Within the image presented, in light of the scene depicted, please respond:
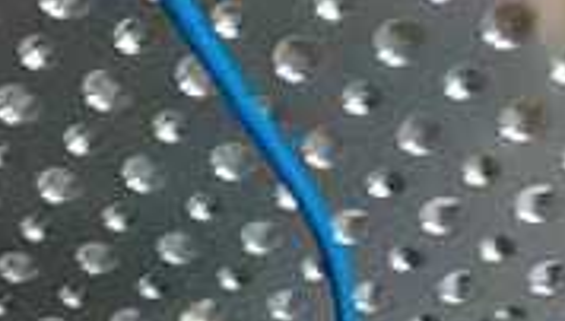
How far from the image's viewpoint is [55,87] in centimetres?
19.8

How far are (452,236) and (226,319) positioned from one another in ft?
0.195

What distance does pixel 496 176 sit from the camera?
0.192m

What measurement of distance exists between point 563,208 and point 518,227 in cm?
1.0

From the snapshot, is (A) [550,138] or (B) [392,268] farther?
(B) [392,268]

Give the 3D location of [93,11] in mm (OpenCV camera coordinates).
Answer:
(-35, -28, 187)

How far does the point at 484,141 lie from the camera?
0.614 ft

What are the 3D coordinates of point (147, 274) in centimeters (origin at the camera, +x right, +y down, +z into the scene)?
(-3.1, 2.6, 22.2)

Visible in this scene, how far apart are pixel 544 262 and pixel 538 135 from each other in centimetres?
3.2

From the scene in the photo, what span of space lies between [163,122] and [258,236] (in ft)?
0.109

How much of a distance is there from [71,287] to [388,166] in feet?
0.278

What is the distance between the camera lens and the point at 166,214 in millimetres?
211

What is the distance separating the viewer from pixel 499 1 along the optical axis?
17.1 cm

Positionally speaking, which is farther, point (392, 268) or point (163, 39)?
point (392, 268)

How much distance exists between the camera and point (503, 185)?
19.2 cm

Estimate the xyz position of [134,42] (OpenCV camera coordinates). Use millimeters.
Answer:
(-28, -22, 191)

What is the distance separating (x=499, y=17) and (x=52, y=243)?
11.3cm

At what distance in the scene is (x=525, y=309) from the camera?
20.9cm

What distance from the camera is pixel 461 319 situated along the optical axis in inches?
8.39

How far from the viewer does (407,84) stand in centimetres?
18.3
